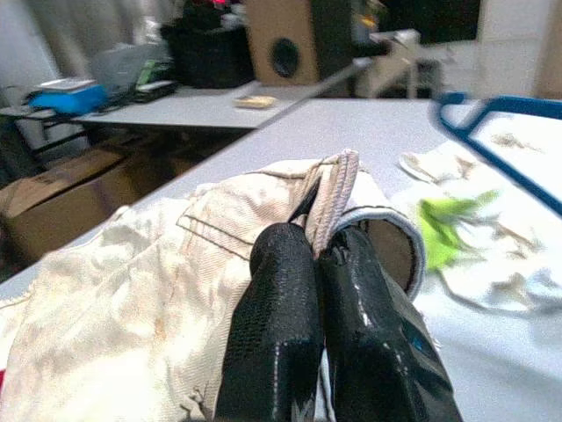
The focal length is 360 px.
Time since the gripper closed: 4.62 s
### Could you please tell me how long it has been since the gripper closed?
It has been 4.62 s since the gripper closed.

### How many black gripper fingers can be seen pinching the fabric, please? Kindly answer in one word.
Two

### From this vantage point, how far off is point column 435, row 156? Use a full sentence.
The range from the camera to point column 435, row 156 is 21.2 in.

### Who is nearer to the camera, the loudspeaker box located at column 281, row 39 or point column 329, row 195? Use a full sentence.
In the depth comparison of the loudspeaker box located at column 281, row 39 and point column 329, row 195, the closer one is point column 329, row 195.

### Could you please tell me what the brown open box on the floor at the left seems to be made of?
Cardboard, it seems

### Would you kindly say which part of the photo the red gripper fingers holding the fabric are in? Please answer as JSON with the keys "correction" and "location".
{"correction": "The gripper fingers are black, not red", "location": "bottom centre"}

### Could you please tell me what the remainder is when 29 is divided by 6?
The remainder is 5

